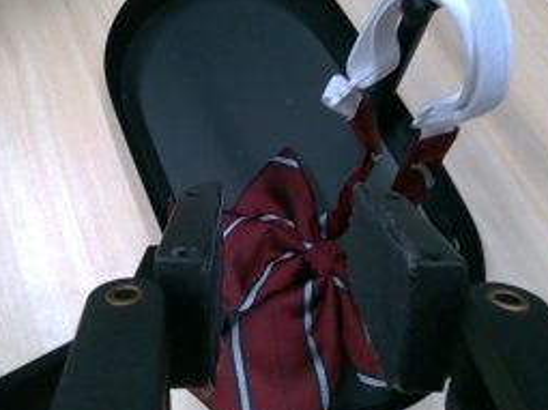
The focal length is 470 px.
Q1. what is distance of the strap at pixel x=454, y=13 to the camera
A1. 4 inches.

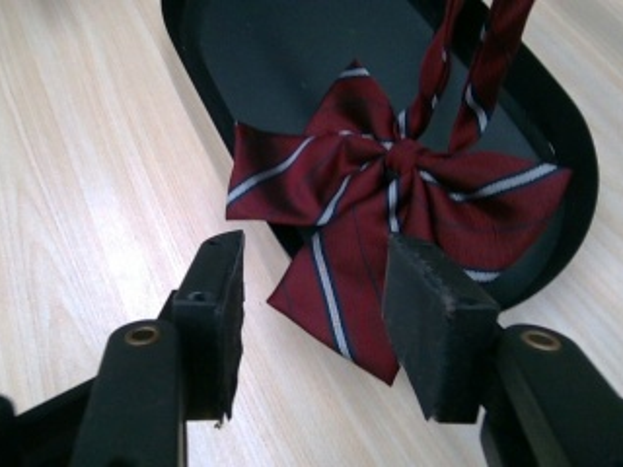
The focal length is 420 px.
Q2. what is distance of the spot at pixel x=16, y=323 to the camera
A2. 9 inches.

